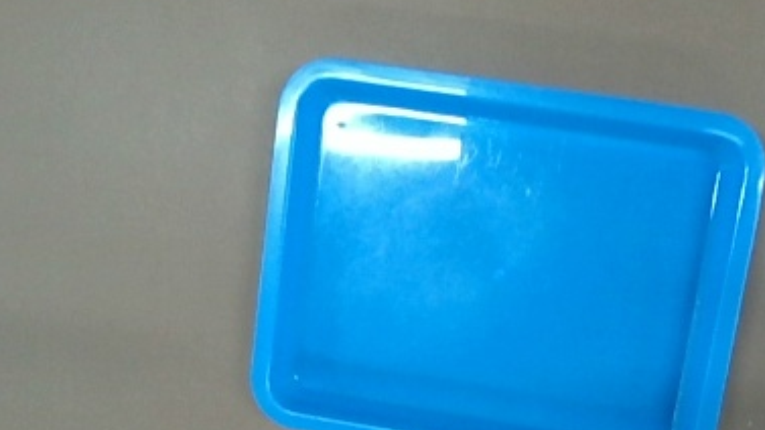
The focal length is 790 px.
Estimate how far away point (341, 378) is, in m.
0.594
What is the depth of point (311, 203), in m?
0.573
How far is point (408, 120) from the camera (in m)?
0.562
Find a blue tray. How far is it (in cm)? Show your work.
Position in the image: (506, 142)
Edges: (265, 241), (739, 309)
Size in the image = sqrt((739 - 265)**2 + (309 - 241)**2) = 479 px
True size ~ 33.2 cm
Distance = focal length * true size / size in the image = 790 * 33.2 / 479 = 54.8 cm
